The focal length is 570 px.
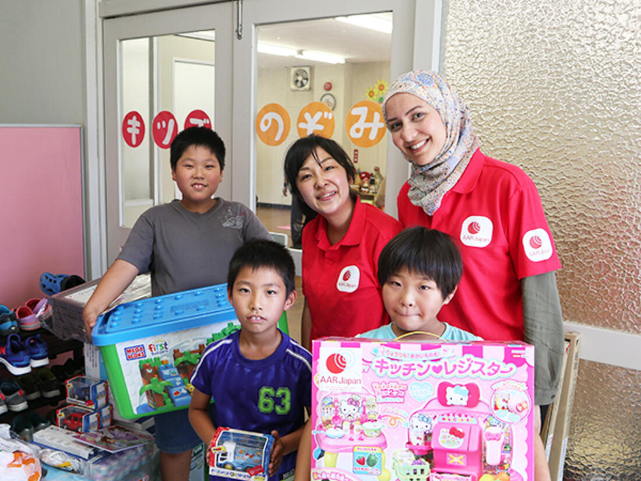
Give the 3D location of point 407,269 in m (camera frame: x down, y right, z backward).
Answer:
(0.06, 0.18, -1.16)

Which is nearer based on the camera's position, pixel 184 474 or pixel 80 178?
pixel 184 474

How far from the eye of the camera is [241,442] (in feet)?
3.69

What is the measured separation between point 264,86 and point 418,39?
80 centimetres

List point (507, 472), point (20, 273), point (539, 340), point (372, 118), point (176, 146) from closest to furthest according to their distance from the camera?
point (507, 472) → point (539, 340) → point (176, 146) → point (372, 118) → point (20, 273)

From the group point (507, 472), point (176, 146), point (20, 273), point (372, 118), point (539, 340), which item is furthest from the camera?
point (20, 273)

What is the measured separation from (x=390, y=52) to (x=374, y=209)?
0.92 metres

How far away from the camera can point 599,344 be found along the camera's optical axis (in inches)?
72.8

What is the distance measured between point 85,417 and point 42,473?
0.25m

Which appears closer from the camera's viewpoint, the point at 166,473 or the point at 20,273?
the point at 166,473

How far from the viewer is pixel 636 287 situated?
1772 mm

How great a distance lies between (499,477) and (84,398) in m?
1.78

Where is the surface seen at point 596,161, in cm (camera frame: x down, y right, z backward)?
(-25, 87, -180)

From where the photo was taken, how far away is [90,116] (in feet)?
10.3

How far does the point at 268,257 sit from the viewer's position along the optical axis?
1.30m

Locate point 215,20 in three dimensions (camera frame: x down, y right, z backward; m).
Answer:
(-1.03, -0.49, -2.65)

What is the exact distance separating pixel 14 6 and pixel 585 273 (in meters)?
3.41

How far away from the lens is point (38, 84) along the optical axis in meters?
3.35

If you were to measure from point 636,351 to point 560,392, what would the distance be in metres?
0.30

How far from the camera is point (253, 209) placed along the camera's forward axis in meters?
2.69

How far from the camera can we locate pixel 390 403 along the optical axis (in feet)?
3.06

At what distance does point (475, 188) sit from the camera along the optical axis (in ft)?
4.38
